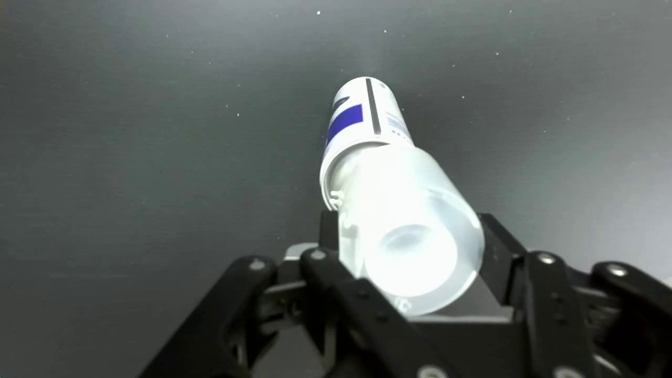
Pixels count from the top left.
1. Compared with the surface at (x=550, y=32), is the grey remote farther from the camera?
No grey remote visible
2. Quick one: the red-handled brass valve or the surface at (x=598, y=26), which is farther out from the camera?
Not in this picture
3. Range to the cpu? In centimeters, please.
No cpu visible
